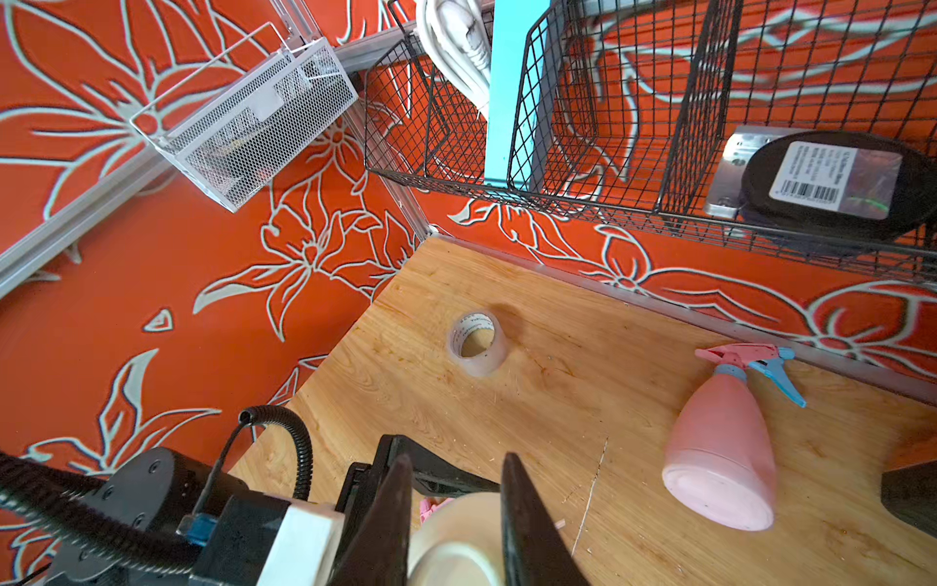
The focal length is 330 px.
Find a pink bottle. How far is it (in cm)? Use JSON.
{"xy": [720, 470], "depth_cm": 28.3}
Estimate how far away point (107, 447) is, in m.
0.529
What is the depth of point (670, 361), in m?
0.433
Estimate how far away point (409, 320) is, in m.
0.673
